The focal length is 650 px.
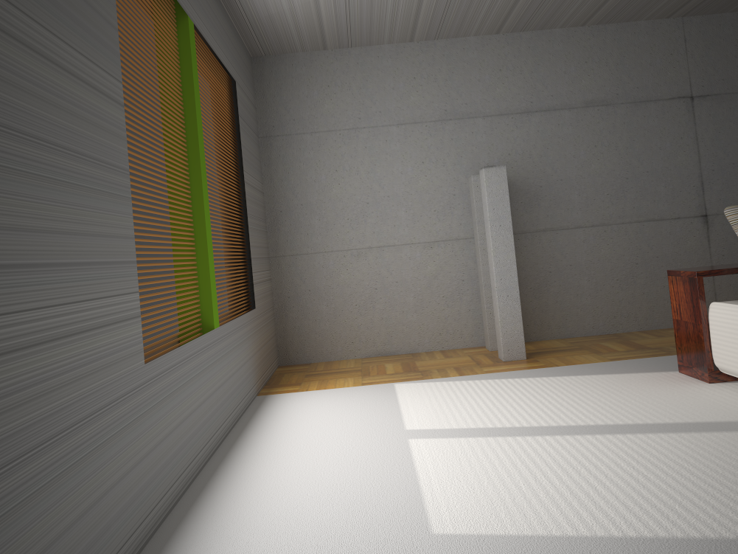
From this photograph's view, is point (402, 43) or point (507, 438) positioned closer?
point (507, 438)

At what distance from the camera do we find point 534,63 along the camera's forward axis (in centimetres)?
652

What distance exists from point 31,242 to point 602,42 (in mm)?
6206

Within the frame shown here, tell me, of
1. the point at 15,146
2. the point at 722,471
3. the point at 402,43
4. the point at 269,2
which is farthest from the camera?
the point at 402,43

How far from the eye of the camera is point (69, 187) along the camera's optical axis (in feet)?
6.89

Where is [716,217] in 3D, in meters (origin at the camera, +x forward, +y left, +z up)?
(6.60, -3.52, 0.61)

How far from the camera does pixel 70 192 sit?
6.90ft

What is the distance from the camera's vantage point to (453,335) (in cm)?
661

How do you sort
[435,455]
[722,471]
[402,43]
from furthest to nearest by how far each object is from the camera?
[402,43] > [435,455] > [722,471]

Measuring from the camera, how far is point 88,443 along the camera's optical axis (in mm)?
2128

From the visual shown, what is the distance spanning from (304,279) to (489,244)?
195cm

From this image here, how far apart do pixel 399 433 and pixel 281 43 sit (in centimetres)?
407

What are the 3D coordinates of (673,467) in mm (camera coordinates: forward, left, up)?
(2857, -1297, -807)

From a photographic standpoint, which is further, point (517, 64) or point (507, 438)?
point (517, 64)

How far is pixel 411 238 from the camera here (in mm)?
6569

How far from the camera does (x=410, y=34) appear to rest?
6259 mm

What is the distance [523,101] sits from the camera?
654 centimetres

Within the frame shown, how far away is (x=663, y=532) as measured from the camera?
2276 millimetres

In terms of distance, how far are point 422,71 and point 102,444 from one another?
5237mm

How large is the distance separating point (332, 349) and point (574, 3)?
402cm

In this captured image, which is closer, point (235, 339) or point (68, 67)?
point (68, 67)

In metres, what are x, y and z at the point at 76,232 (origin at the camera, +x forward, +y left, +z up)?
(2.13, 0.96, 0.15)

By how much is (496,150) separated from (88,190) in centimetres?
496
